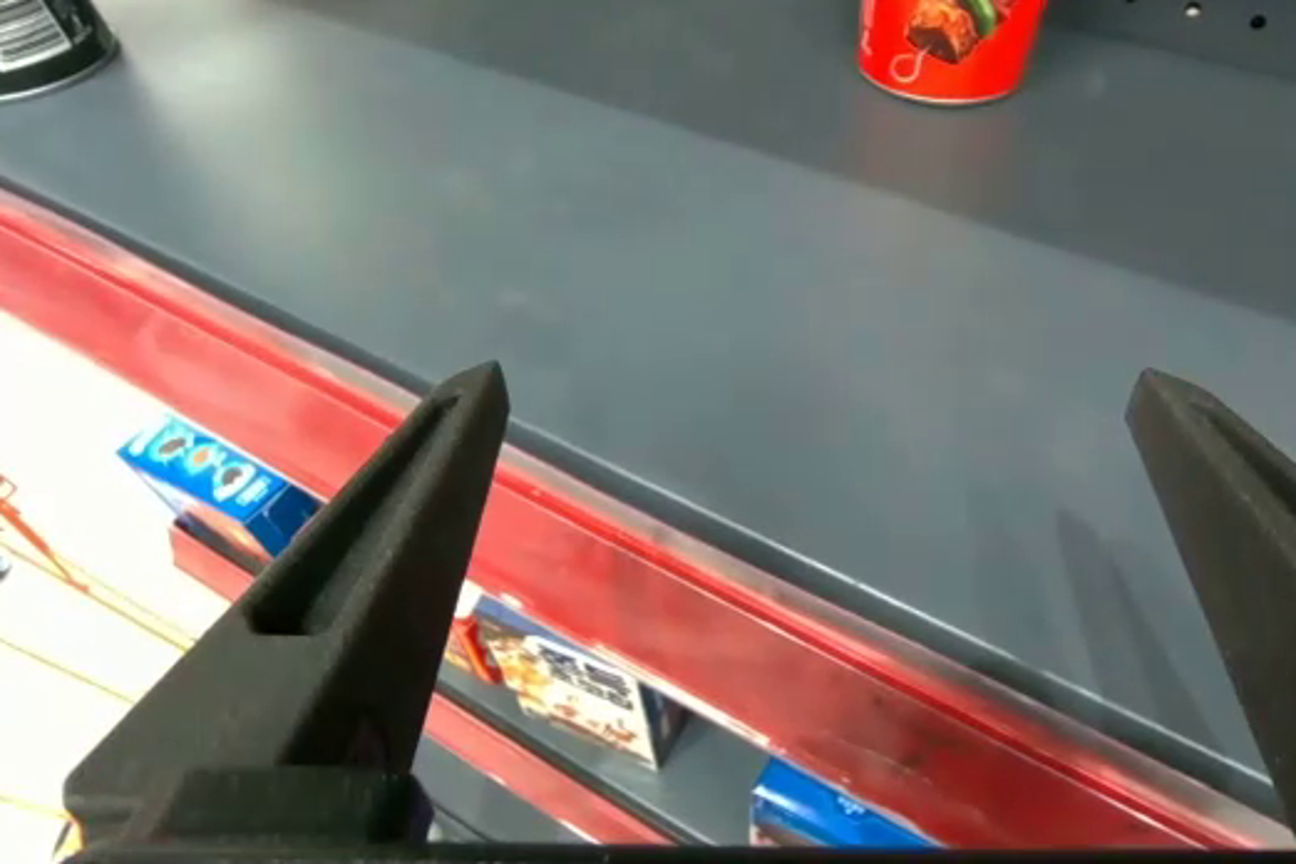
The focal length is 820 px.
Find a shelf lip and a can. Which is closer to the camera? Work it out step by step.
Shelf lip: pixel (904, 726), depth ≈ 16.2 cm
Can: pixel (949, 23), depth ≈ 28.8 cm
Comparison: 16.2 < 28.8
Closer to the camera: shelf lip
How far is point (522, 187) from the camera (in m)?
0.247
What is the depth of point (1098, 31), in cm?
33.9
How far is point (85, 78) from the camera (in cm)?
29.1
